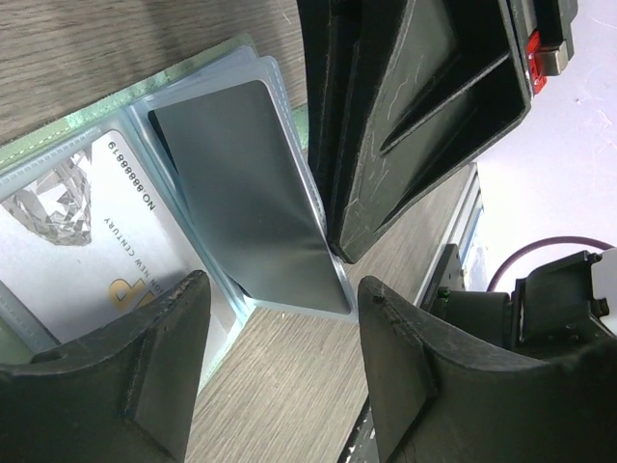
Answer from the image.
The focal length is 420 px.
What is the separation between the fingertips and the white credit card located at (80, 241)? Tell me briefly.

My estimate: 0.067 meters.

